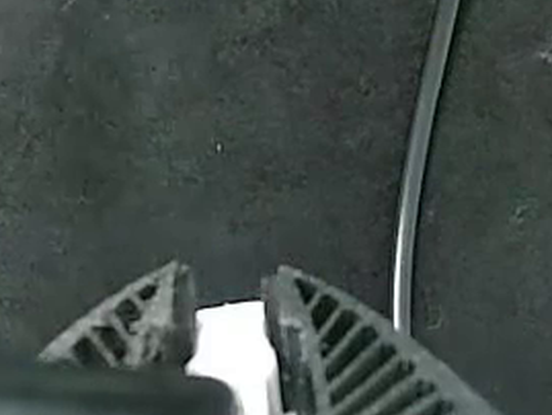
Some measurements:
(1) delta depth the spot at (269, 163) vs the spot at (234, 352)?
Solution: About 4 inches further away.
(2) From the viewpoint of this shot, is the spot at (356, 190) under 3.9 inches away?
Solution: Nope
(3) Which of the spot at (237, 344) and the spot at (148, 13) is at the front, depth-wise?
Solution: The spot at (237, 344), I think.
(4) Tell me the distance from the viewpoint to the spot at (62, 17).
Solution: Maybe 9 inches.
